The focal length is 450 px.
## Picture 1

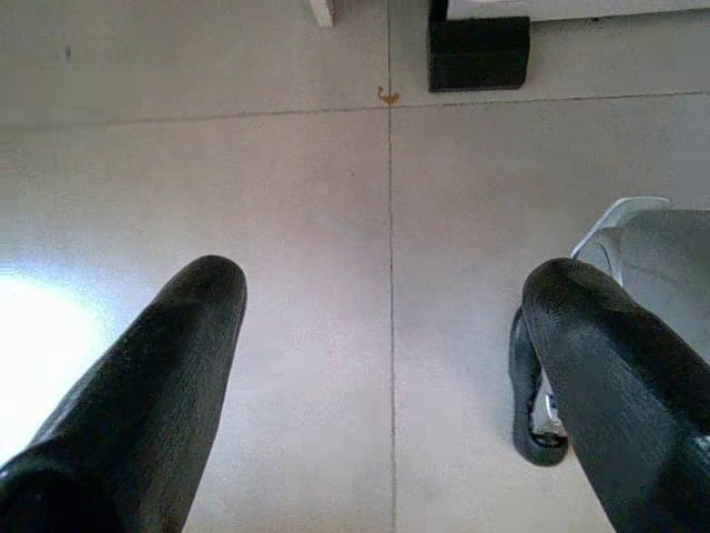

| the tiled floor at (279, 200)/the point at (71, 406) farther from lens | The tiled floor at (279, 200). |
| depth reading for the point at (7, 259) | 0.627 m. |
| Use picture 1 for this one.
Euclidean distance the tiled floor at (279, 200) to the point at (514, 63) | 0.330 m. |
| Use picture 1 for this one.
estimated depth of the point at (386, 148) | 0.577 m. |
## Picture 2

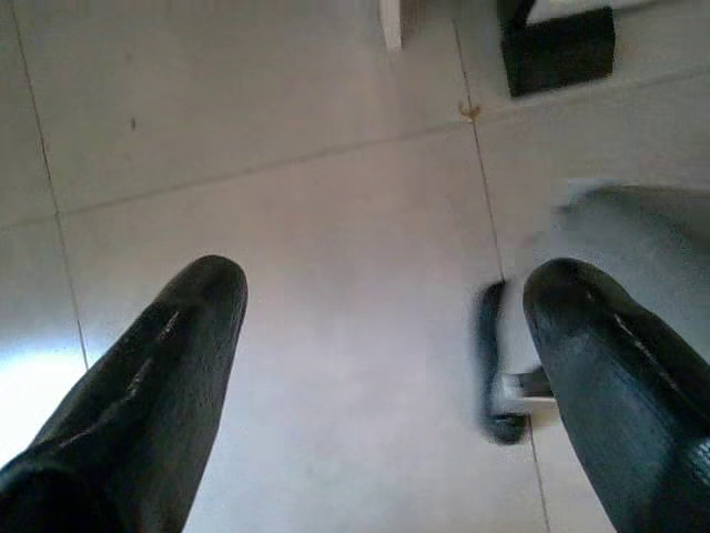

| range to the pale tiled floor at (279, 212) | 0.596 m. |
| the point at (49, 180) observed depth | 0.646 m. |
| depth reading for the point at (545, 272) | 0.100 m. |
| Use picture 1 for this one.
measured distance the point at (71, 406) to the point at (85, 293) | 0.651 m. |
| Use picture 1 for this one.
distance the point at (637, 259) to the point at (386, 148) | 0.392 m. |
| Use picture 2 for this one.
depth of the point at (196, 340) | 0.072 m. |
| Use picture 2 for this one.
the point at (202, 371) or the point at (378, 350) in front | The point at (202, 371). |
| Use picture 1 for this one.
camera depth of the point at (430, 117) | 0.574 m. |
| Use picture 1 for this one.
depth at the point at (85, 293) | 0.614 m. |
